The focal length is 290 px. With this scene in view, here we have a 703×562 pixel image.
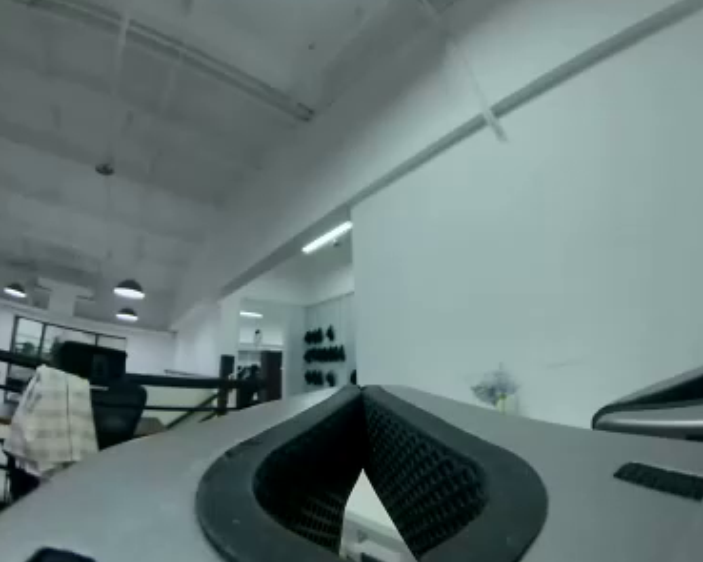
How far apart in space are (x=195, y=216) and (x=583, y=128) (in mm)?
5013

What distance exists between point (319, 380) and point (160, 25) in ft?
16.177

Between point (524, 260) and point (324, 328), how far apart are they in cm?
409.0

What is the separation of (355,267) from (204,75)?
7.039ft

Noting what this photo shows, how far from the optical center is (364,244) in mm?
1701

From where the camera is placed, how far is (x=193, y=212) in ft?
13.980

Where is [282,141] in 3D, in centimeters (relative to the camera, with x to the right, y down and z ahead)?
(-77.5, -154.6, 293.4)

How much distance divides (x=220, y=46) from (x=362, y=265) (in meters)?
2.145

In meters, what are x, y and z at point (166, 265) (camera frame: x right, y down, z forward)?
(-4.068, -0.256, 5.722)

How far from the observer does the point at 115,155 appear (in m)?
2.894

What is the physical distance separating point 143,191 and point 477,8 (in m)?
4.620

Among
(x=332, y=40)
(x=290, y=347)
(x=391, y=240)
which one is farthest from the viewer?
(x=290, y=347)

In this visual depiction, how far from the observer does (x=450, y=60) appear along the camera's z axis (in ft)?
4.378

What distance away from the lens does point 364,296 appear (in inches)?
64.24

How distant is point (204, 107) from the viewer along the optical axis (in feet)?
8.063

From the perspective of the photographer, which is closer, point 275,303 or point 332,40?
point 332,40

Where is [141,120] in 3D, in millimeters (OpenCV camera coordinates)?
(-2362, -1724, 2487)

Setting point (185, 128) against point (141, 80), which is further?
point (185, 128)

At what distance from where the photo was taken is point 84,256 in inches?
189.93

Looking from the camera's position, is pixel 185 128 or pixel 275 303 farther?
pixel 275 303

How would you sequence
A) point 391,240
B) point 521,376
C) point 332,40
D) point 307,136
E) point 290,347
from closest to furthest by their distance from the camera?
point 521,376, point 391,240, point 332,40, point 307,136, point 290,347

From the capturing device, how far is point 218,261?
3935 millimetres

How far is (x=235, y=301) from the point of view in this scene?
15.219 feet
